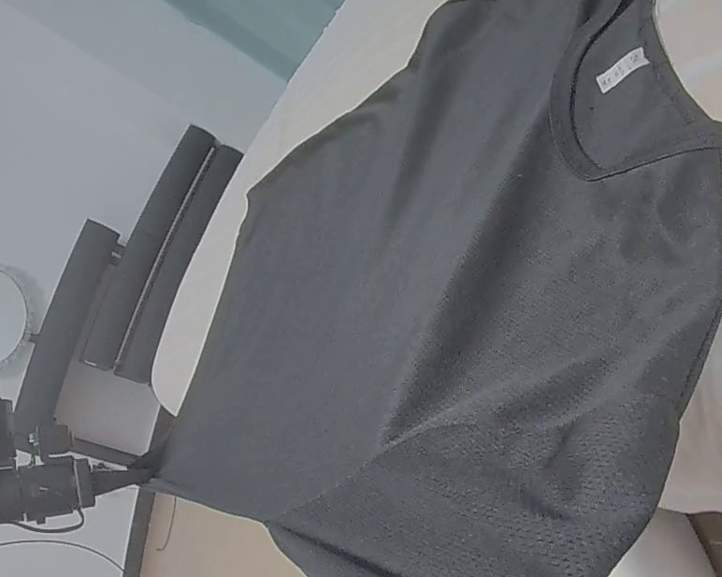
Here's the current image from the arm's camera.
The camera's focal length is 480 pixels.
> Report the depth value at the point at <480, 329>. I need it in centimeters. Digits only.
21.6
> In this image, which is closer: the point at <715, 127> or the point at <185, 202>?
point at <715, 127>
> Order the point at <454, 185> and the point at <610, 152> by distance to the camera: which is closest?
point at <610, 152>
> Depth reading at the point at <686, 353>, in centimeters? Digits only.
12.9
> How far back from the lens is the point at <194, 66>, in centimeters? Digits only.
252.4
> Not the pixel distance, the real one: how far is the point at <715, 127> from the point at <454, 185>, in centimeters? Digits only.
15.7
